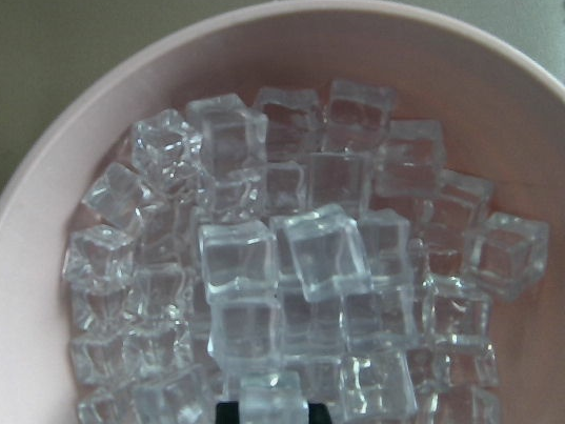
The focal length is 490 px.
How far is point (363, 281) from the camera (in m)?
0.169
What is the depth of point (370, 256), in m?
0.172
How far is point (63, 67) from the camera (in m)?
0.219
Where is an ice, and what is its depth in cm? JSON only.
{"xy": [507, 249], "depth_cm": 17.5}
